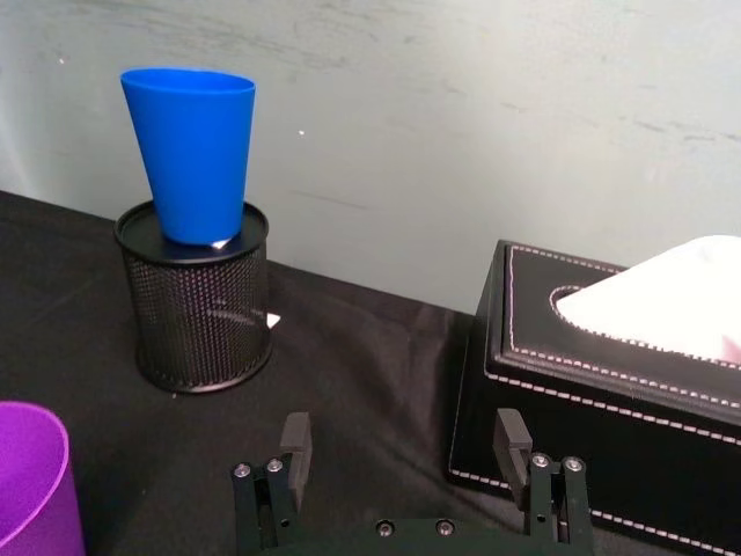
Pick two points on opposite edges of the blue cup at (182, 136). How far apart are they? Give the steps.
True span ≈ 9.3 cm
Edges: (173, 240), (189, 69)
Span in the image = √((189 - 173)² + (240 - 69)²) = 172 px
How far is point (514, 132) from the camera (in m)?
0.55
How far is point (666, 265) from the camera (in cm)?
22.6
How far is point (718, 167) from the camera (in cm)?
50.4
